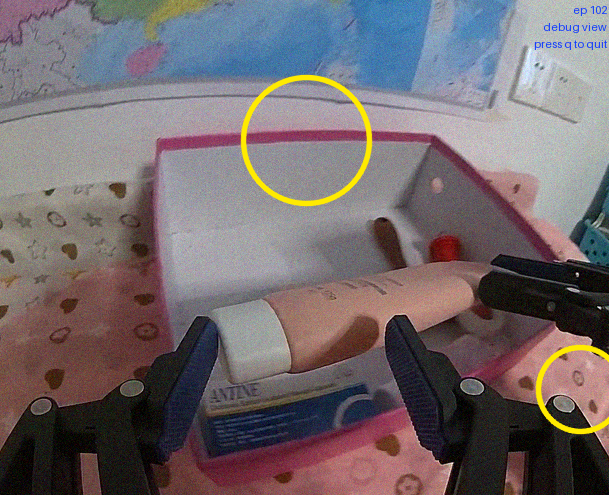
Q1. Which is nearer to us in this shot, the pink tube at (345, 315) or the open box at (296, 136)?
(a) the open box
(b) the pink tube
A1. (b)

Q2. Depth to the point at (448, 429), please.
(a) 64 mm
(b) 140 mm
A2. (a)

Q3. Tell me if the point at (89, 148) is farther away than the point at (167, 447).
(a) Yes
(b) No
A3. (a)

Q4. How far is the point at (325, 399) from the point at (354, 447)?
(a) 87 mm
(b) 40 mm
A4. (b)

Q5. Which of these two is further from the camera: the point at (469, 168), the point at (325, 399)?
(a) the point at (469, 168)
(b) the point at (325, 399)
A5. (a)

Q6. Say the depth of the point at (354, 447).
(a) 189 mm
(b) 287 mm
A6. (a)

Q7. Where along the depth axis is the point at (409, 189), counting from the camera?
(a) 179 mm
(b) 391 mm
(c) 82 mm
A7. (b)

